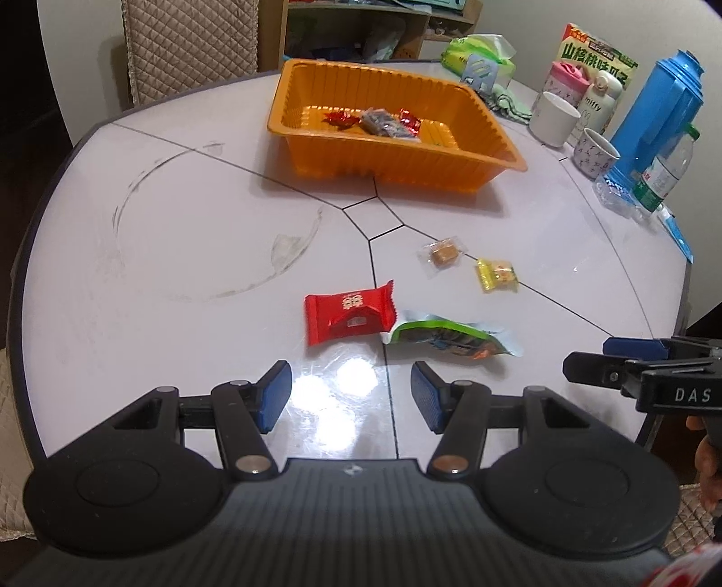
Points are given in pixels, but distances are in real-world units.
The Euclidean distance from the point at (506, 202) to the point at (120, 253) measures 0.433 meters.
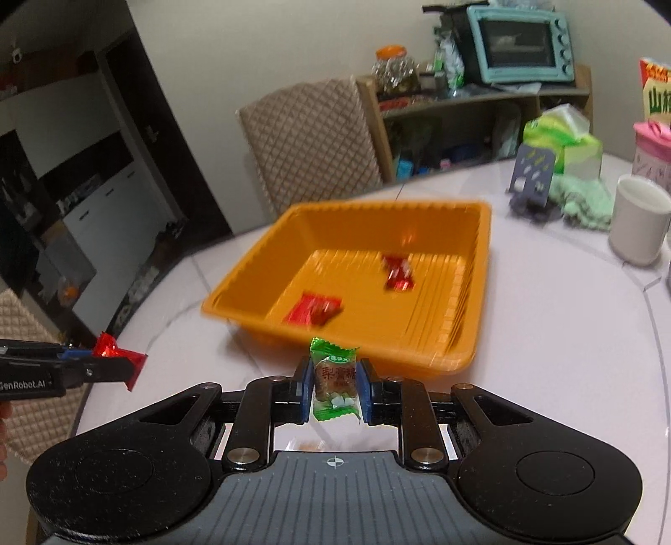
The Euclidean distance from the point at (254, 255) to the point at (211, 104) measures 1.087 meters.
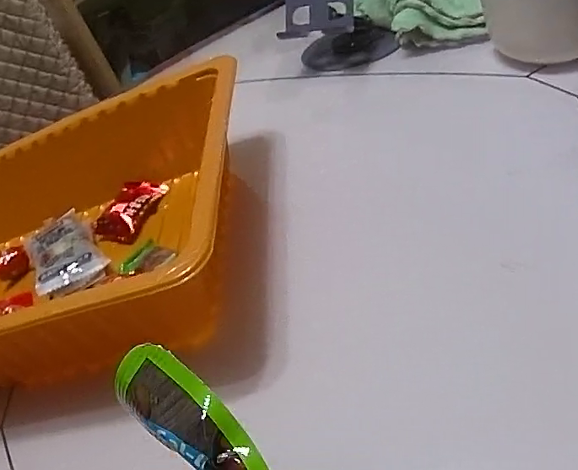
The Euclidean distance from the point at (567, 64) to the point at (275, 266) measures 0.255 meters.
